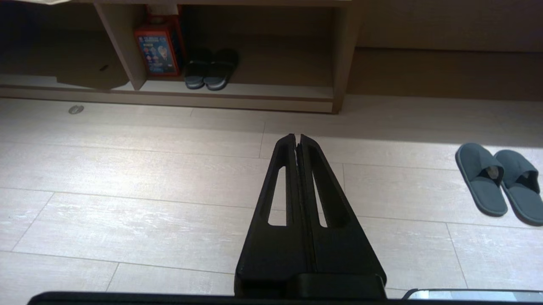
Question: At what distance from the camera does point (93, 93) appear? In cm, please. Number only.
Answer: 113.8

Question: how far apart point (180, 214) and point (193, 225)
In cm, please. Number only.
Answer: 5.8

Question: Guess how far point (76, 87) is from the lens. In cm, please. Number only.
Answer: 113.8

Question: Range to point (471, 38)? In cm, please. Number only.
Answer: 131.5

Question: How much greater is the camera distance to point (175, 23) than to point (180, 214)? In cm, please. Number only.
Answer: 28.2

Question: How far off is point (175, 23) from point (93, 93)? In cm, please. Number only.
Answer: 44.7

